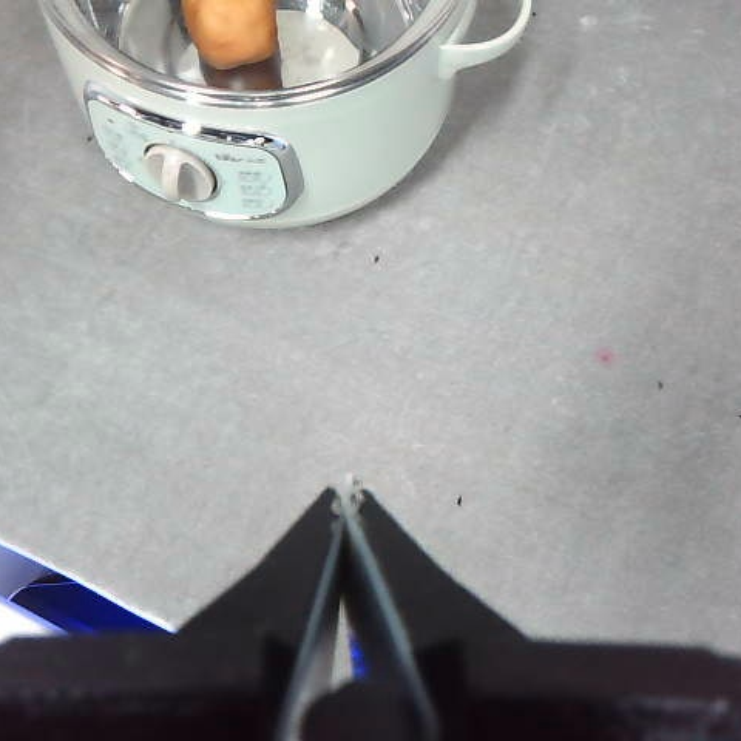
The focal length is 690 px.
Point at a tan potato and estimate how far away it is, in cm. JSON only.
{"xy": [235, 31], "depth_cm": 40.2}
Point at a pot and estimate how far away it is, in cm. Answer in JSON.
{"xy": [294, 139], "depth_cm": 35.6}
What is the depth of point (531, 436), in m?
0.426
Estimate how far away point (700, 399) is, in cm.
43.6
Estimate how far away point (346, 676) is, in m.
0.226
